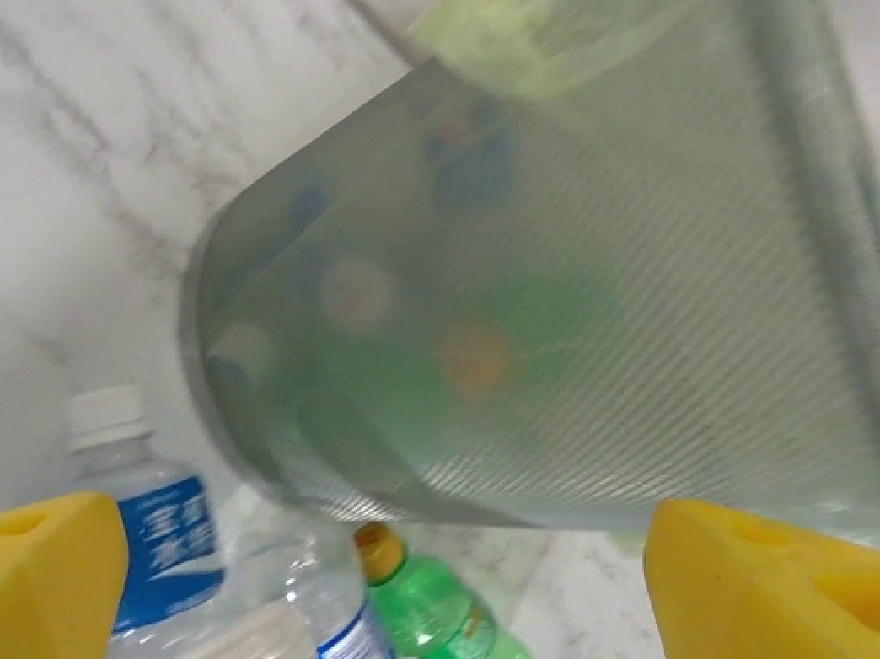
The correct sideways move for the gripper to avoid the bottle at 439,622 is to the left.
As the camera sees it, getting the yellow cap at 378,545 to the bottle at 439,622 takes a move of 3.3 cm right, 4.4 cm down and 0.4 cm forward.
